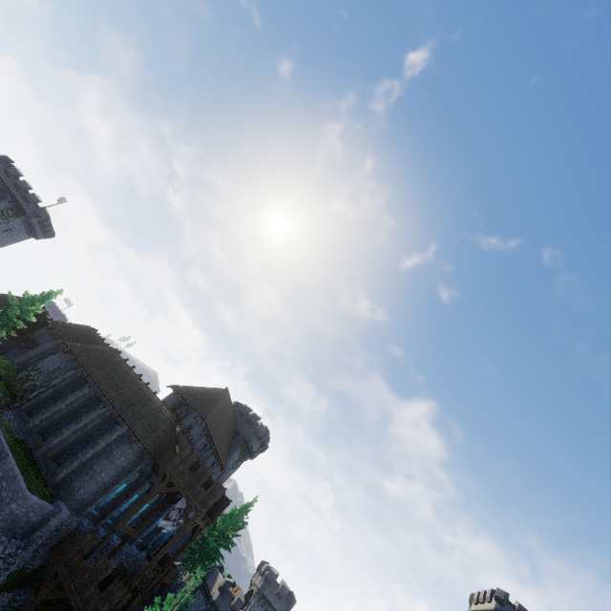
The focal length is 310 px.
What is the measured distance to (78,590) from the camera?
20.0m

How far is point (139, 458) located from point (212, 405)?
12.7 meters

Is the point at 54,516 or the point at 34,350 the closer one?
the point at 54,516

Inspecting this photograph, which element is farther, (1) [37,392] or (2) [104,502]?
(1) [37,392]

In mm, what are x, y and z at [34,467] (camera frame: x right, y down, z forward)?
(-19878, 11885, 22438)

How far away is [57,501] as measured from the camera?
68.2ft

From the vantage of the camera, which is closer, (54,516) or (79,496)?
(54,516)

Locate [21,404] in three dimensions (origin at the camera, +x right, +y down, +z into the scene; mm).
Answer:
(-24927, 8672, 26812)

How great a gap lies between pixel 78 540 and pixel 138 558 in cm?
1455

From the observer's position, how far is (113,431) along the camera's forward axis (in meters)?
25.5

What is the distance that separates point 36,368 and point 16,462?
41.9ft

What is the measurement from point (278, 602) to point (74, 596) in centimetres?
4572

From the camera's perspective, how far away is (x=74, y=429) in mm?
25297

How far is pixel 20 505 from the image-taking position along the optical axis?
18016 millimetres

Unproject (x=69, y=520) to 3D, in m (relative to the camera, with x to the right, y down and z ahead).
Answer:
(-17.02, 15.50, 22.00)

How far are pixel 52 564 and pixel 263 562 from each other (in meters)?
48.3

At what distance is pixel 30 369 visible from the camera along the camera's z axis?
1171 inches

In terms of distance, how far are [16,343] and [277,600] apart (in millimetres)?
56028

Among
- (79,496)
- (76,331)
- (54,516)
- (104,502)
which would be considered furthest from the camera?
(76,331)

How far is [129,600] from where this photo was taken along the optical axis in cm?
2195

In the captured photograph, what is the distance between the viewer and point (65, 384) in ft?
93.2

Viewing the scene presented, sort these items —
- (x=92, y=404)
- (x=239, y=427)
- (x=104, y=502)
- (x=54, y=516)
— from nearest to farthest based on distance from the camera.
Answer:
(x=54, y=516) < (x=104, y=502) < (x=92, y=404) < (x=239, y=427)

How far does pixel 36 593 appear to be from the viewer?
70.1ft
